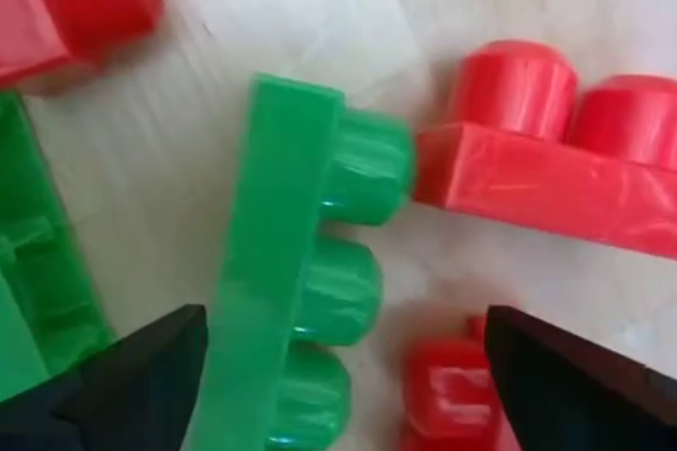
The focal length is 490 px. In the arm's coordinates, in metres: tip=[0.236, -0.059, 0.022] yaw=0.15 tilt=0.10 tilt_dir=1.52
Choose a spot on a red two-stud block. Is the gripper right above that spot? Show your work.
Red two-stud block: at (570, 161)
Spot straight below the gripper: (344, 310)
Error right in the image ~ 0.049 m
Error up in the image ~ 0.036 m
Image right, in the arm's axes = (cos(yaw), sin(yaw)) = (cos(0.15), sin(0.15)) = (0.989, 0.149)
Image up, in the arm's axes = (-sin(yaw), cos(yaw)) = (-0.149, 0.989)
Move = error right * image right + error up * image up = 0.049 * (0.989, 0.149) + 0.036 * (-0.149, 0.989) = (0.043, 0.043) m
Goal = tip + move = (0.236, -0.059) + (0.043, 0.043) = (0.279, -0.016) m
Distance to move = sqrt(0.043**2 + 0.043**2) = 0.061 m
Lined up (within 0.02 m)? 0.061 >= 0.02, so no
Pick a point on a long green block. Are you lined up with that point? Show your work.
Long green block: at (297, 297)
Spot straight below the gripper: (344, 310)
Error right in the image ~ -0.011 m
Error up in the image ~ 0.007 m
Image right, in the arm's axes = (cos(yaw), sin(yaw)) = (cos(0.15), sin(0.15)) = (0.989, 0.149)
Image up, in the arm's axes = (-sin(yaw), cos(yaw)) = (-0.149, 0.989)
Move = error right * image right + error up * image up = -0.011 * (0.989, 0.149) + 0.007 * (-0.149, 0.989) = (-0.012, 0.005) m
Goal = tip + move = (0.236, -0.059) + (-0.012, 0.005) = (0.224, -0.054) m
Distance to move = sqrt((-0.012)**2 + 0.005**2) = 0.013 m
Lined up (within 0.02 m)? 0.013 < 0.02, so yes
